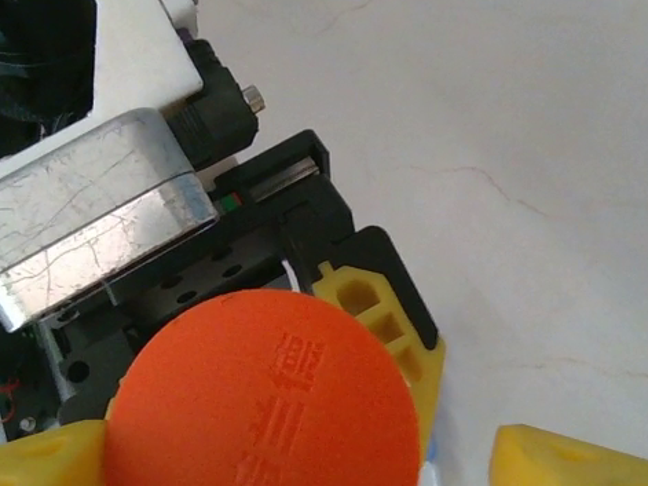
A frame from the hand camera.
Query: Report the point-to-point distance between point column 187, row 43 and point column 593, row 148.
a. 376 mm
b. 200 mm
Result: a
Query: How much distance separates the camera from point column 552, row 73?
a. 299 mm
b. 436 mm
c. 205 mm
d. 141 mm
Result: b
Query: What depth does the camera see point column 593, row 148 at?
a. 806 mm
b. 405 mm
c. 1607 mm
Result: b
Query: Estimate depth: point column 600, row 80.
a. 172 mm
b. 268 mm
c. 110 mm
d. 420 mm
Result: d
